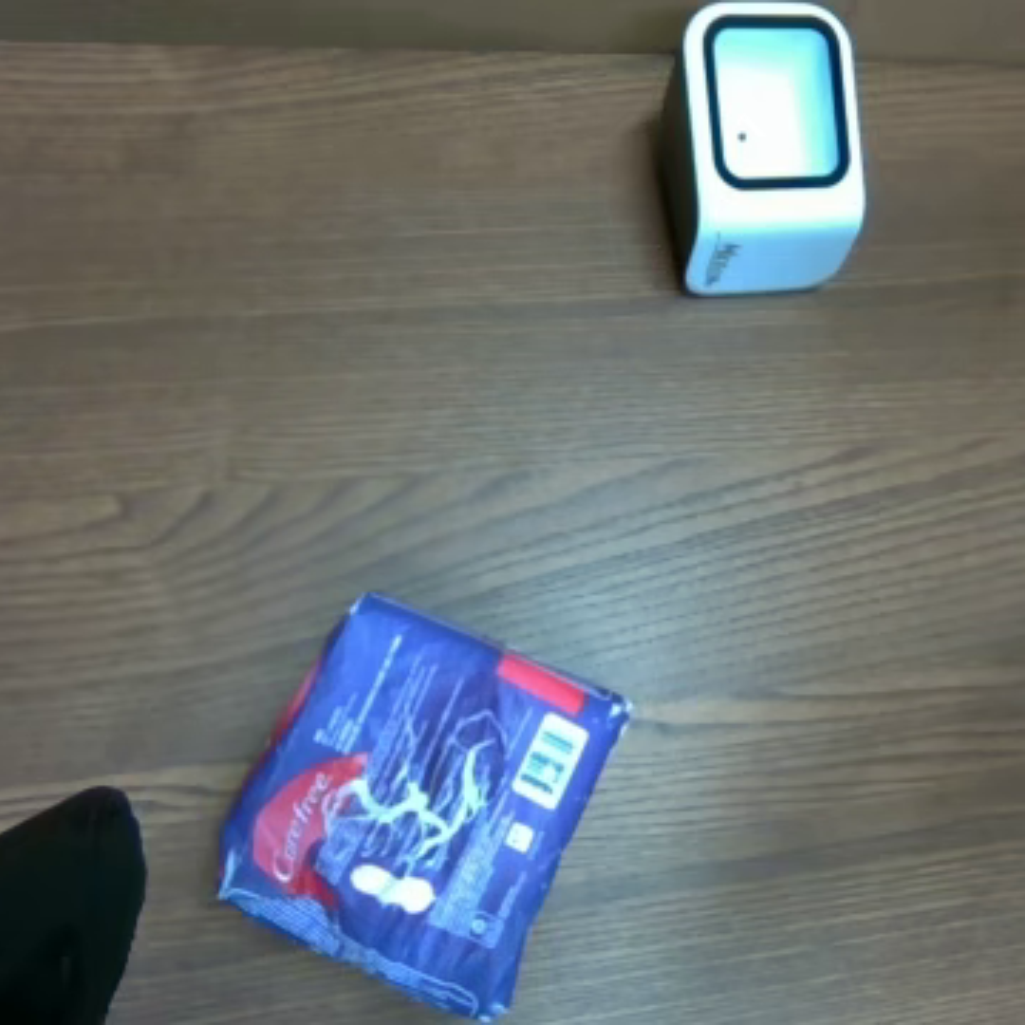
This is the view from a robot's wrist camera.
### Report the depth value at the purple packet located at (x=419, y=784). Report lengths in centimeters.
Approximately 34.4 centimeters

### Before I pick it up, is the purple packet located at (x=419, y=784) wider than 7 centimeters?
Yes

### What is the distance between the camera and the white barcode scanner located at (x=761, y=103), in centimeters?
Approximately 44.9 centimeters

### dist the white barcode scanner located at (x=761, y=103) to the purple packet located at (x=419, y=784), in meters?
Approximately 0.350 meters

